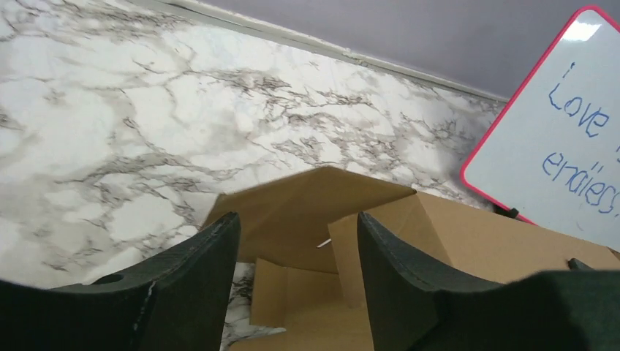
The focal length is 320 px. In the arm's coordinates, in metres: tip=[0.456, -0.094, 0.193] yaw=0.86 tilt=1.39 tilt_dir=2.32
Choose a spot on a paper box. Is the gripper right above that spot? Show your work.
Paper box: at (297, 211)
Where the gripper would land: (209, 280)
Error right in the picture ~ 0.022 m
Error up in the picture ~ 0.025 m
Picture right, in the arm's axes = (cos(yaw), sin(yaw)) = (cos(0.86), sin(0.86)) = (0.652, 0.758)
Picture up, in the arm's axes = (-sin(yaw), cos(yaw)) = (-0.758, 0.652)
Move = error right * picture right + error up * picture up = 0.022 * (0.652, 0.758) + 0.025 * (-0.758, 0.652) = (-0.005, 0.033) m
New position = tip + move = (0.456, -0.094) + (-0.005, 0.033) = (0.451, -0.061) m
Distance to move = sqrt((-0.005)**2 + 0.033**2) = 0.033 m
Lined up (within 0.02 m)? 0.033 >= 0.02, so no
